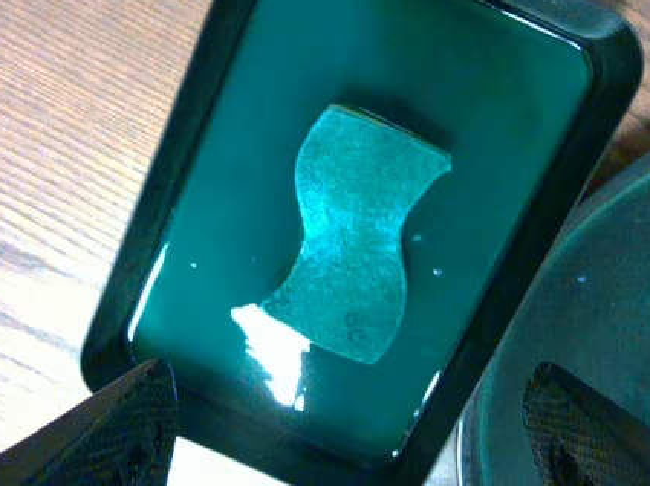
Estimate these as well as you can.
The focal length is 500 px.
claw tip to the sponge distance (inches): 6.1
